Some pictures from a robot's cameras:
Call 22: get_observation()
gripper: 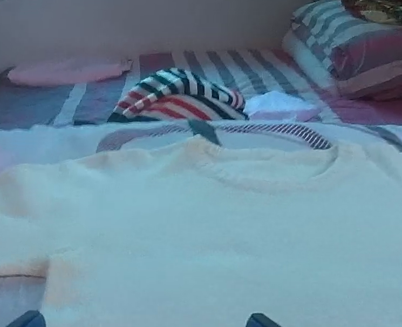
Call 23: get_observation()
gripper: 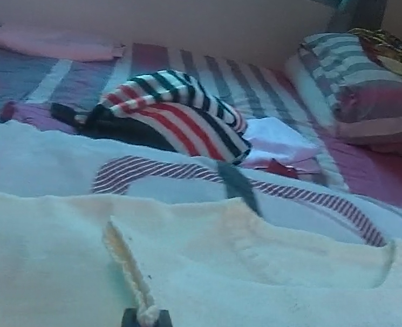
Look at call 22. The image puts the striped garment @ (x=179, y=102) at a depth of 35.2 inches.
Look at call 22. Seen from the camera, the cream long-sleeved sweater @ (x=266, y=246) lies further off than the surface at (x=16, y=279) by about 1.5 inches.
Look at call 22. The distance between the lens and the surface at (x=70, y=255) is 10.4 inches.
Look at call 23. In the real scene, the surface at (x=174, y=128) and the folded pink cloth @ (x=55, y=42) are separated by 34.8 inches, point to point.
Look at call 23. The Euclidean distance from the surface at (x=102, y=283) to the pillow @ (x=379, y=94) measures 50.1 inches.
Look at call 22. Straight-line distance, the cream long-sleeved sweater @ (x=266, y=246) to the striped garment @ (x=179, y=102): 25.5 inches.
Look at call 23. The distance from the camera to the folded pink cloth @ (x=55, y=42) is 54.5 inches.
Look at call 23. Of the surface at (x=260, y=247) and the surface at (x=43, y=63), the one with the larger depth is the surface at (x=43, y=63).
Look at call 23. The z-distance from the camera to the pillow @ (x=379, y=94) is 49.3 inches.
